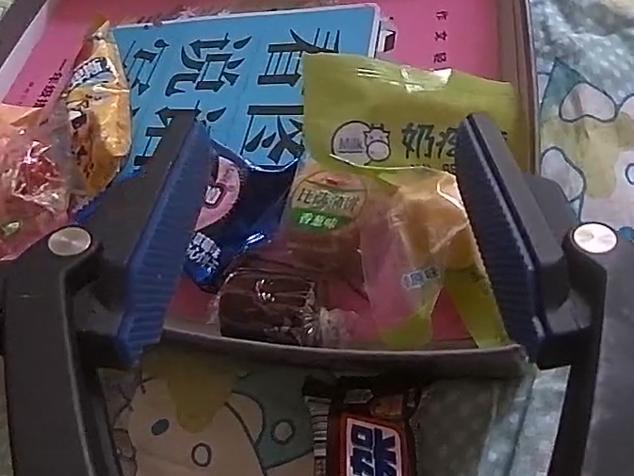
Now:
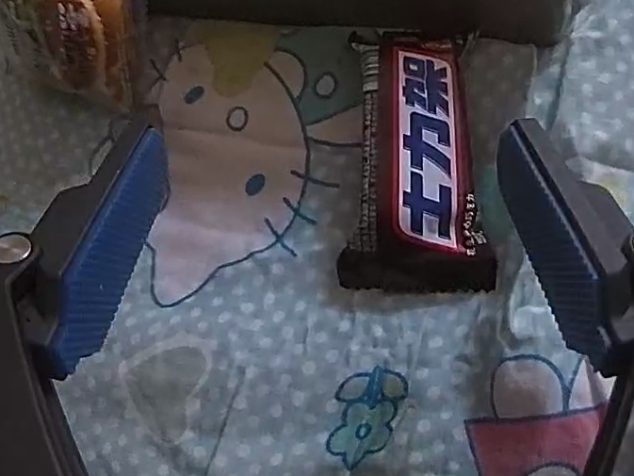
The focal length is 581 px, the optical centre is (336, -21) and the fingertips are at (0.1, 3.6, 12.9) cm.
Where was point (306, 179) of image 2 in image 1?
out of view
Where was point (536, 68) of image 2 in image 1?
[494, 418]
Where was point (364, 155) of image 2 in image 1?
out of view
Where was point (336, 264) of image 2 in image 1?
out of view
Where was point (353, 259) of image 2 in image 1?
out of view
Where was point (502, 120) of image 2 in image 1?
[456, 472]
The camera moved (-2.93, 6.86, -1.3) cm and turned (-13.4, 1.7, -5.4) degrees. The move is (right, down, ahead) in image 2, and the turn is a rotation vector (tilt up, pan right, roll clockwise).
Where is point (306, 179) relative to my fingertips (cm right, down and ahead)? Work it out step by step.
Same point in image 1: out of view, so can't triangulate
Depth by eye ~ 16.5 cm
Right of the camera ~ -0.9 cm
Down from the camera ~ 5.9 cm
Offset = (right, down, depth) - fingertips = (-0.9, 5.9, 16.5) - (0.1, 3.6, 12.9) = (-1.0, 2.3, 3.6) cm
Between the fingers? no
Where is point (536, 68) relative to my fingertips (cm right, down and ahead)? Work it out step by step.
Same point in image 1: (494, 418)
Lens distortion: too large to triangulate
Depth by eye ~ 16.5 cm
Right of the camera ~ 6.0 cm
Down from the camera ~ 2.7 cm
Offset = (right, down, depth) - fingertips = (6.0, 2.7, 16.5) - (0.1, 3.6, 12.9) = (5.9, -0.9, 3.6) cm
Between the fingers? no
